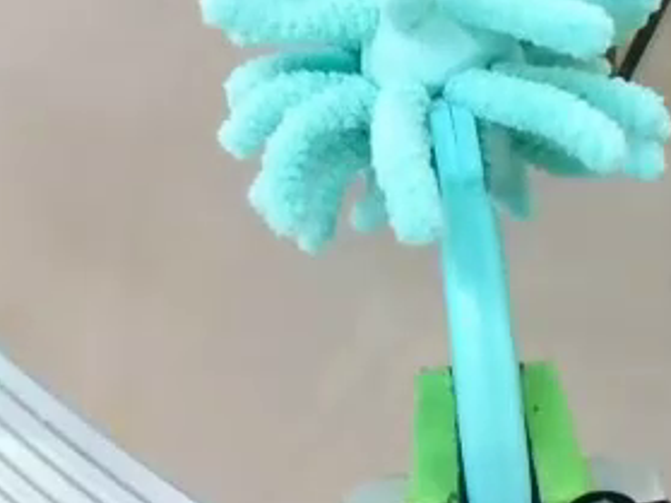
Calculate the distance from pixel (612, 227) to pixel (167, 256).
Options: 324 mm | 72 mm | 153 mm
-> 324 mm
I want to know how far pixel (94, 393) is from pixel (287, 160).
Options: 2905 mm | 525 mm | 1643 mm | 929 mm
-> 525 mm
Would you say pixel (453, 198) or pixel (109, 338) is farther from the camera?
Options: pixel (109, 338) | pixel (453, 198)
-> pixel (109, 338)
Depth estimate for pixel (465, 133), please.
Options: 48 mm | 151 mm | 85 mm | 266 mm
-> 151 mm
Which lies at a shorter distance from the camera: pixel (167, 256) or pixel (287, 160)?
Options: pixel (167, 256) | pixel (287, 160)
-> pixel (287, 160)
Pixel (612, 227): less than 200 mm from camera?
Options: No | Yes
-> No
